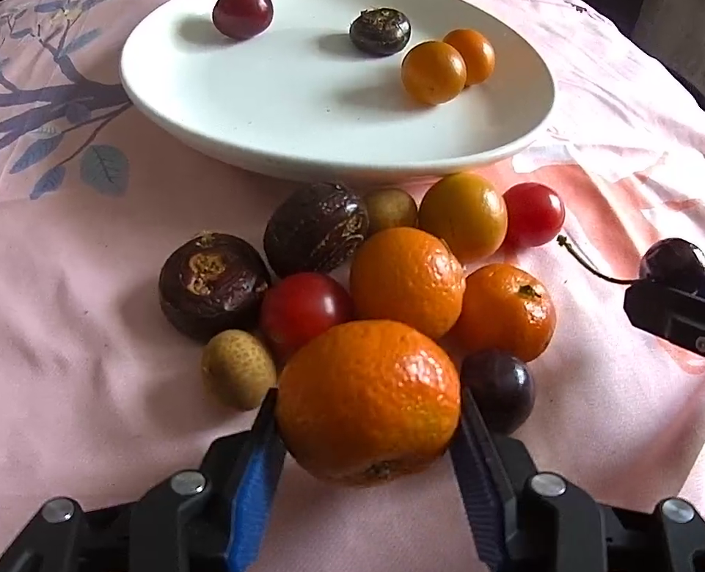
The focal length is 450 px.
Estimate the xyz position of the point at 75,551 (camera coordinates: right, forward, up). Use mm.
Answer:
(-48, 57, -45)

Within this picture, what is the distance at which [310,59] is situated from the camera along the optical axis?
0.259 metres

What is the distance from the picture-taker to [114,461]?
0.125m

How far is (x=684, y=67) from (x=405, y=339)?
1717 millimetres

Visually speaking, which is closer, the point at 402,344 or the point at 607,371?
the point at 402,344

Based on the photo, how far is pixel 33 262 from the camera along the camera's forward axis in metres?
0.162

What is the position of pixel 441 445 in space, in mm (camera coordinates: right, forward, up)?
(20, 97, -37)

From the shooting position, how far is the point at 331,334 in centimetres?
10.4

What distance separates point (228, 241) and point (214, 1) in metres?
0.223

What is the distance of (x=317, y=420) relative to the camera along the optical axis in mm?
93

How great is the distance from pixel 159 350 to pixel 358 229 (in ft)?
0.270

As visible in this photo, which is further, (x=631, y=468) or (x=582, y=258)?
(x=582, y=258)

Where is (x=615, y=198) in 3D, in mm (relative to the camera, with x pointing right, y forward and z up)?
(150, 224, 50)

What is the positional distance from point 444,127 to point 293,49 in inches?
4.57

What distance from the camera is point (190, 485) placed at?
0.248ft

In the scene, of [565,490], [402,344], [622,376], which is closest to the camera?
[565,490]

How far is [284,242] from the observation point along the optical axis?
149 millimetres

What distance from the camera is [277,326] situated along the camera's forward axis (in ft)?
0.451

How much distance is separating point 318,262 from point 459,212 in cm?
5.8

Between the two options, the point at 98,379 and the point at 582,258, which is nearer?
the point at 98,379

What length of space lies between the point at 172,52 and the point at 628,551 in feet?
1.011

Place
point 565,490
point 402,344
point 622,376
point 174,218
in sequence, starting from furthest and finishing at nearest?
point 174,218 → point 622,376 → point 402,344 → point 565,490

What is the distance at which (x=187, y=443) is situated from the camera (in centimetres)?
13.2
